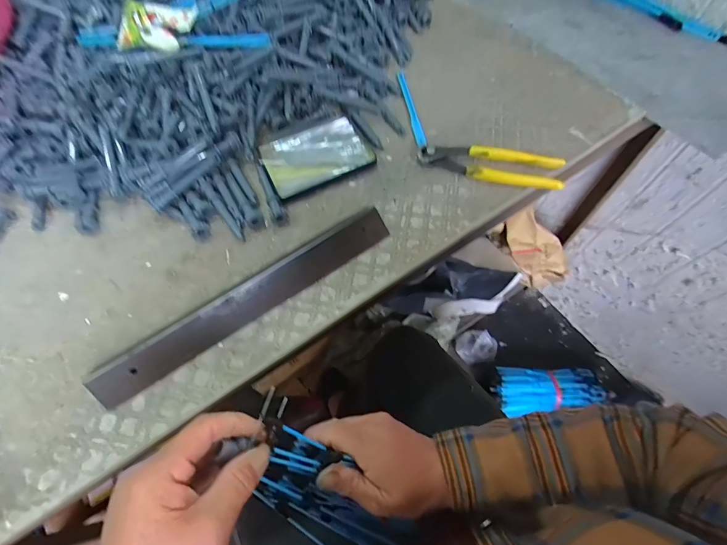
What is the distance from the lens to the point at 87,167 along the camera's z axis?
438 millimetres

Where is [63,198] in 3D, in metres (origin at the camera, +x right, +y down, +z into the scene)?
(-0.358, -0.088, 0.437)

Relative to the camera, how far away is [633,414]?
0.980ft

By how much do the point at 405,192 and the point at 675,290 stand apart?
667mm

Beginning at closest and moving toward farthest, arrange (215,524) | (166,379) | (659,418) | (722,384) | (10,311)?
(215,524) < (659,418) < (166,379) < (10,311) < (722,384)

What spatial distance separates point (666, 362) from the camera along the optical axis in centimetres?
86.2

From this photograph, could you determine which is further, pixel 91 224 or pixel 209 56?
pixel 209 56

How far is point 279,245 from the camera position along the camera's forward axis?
1.338 ft

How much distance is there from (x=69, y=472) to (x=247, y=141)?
37.7cm

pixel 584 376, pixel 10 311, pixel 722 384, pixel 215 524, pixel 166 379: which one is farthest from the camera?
pixel 584 376

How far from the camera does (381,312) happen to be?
3.358 feet

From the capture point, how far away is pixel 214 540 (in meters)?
0.192

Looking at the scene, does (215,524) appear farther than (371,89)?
No

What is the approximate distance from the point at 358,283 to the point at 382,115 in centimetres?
24.0

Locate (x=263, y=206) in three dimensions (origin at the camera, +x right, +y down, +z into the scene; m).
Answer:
(-0.116, -0.077, 0.423)

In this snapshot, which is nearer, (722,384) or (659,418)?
(659,418)

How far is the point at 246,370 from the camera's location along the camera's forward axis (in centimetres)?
34.5

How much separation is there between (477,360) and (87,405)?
91.8 cm

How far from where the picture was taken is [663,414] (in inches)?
11.51

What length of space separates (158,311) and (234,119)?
245 mm

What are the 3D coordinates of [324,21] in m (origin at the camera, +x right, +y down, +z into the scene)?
(-0.056, -0.362, 0.527)

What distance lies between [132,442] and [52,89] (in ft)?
1.474

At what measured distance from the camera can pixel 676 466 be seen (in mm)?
251
